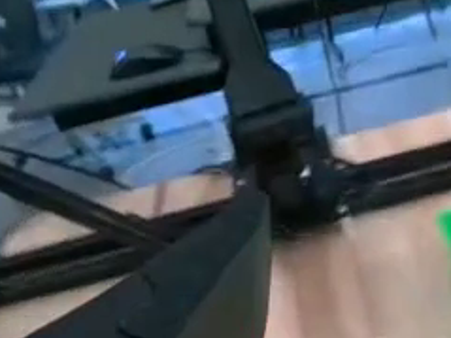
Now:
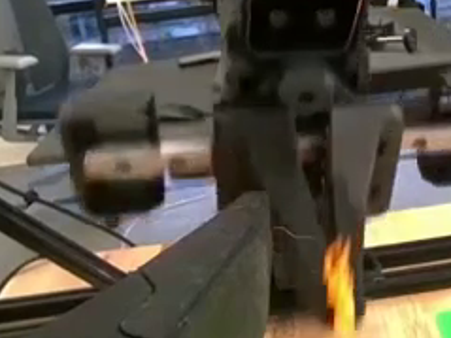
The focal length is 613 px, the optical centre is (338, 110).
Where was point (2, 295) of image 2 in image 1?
[5, 252]
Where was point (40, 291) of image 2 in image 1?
[45, 242]
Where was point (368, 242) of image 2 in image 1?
[365, 156]
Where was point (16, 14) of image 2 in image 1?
out of view
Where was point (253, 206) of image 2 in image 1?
on the gripper
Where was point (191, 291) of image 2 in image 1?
on the gripper
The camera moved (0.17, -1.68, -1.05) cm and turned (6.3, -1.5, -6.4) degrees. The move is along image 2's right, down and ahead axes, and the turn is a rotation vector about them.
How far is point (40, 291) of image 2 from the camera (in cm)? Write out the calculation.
Same point in image 1: (45, 242)
Lens distortion: small
With the camera's turn undone = (45, 242) rotated by (-6.3, 1.5, 6.4) degrees = (40, 279)
Shift in y = 279 − 291 = -12 px
Pixels from centre = 279 − 110 = 169 px
Depth = (focal length × move down − pixels from centre × move ahead) ÷ shift = (613 × (-1.68) − 169 × (-1.05)) ÷ (-12) = (-1029.84 − (-177.45)) ÷ (-12) = -852.39 ÷ (-12) = 71.0 cm
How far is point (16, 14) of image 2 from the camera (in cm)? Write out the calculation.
Same point in image 1: out of view, so can't triangulate
Depth by eye ≈ 267.5 cm
